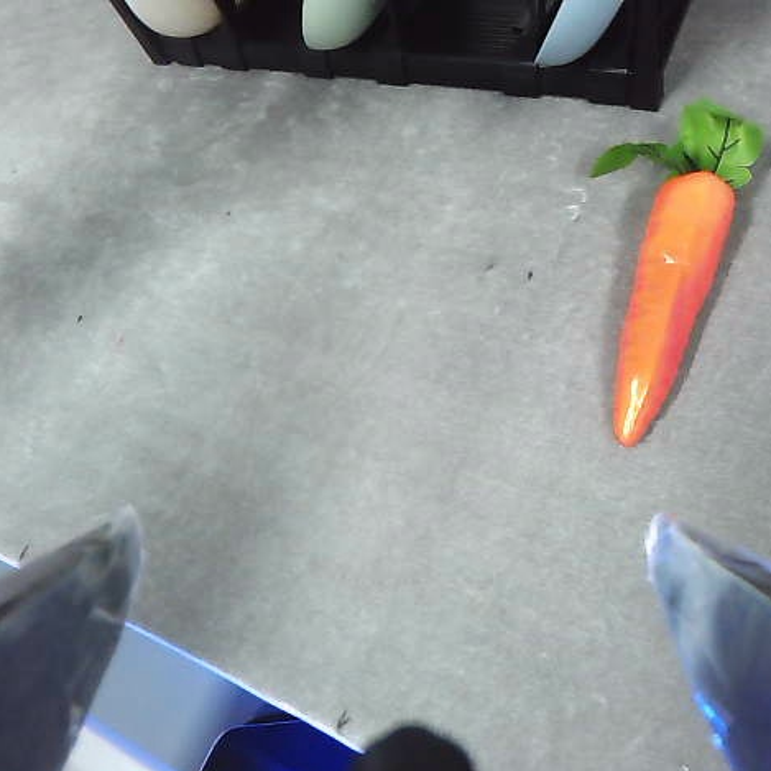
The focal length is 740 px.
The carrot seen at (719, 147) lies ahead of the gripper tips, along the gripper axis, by 285 mm.
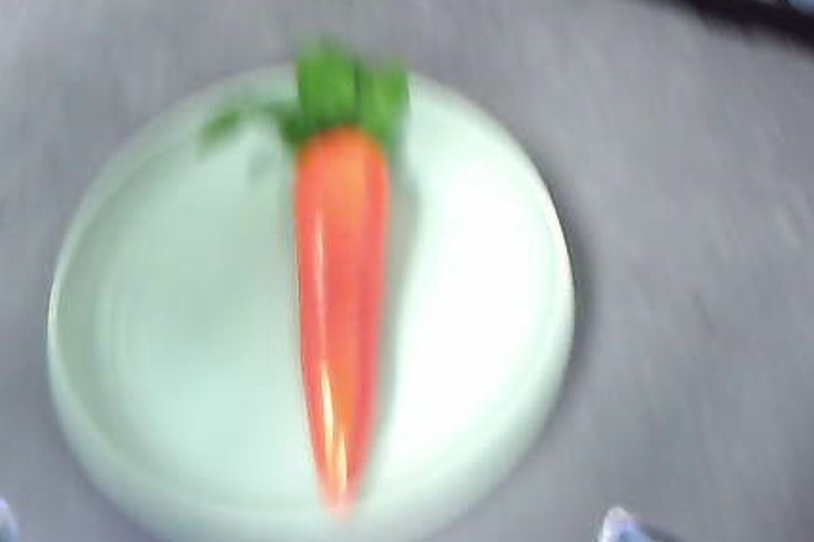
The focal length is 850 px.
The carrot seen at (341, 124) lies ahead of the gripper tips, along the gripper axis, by 231 mm.
